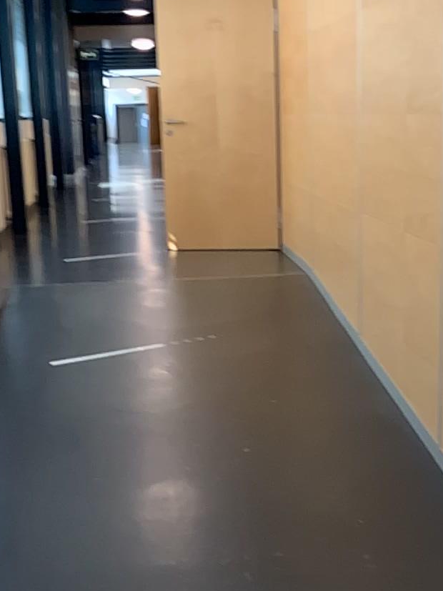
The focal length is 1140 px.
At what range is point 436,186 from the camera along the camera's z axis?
4.35 m

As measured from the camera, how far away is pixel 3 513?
4.11m

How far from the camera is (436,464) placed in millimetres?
4466

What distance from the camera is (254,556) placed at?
3740 millimetres

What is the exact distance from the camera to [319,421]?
4.96m

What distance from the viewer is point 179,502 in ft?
13.7
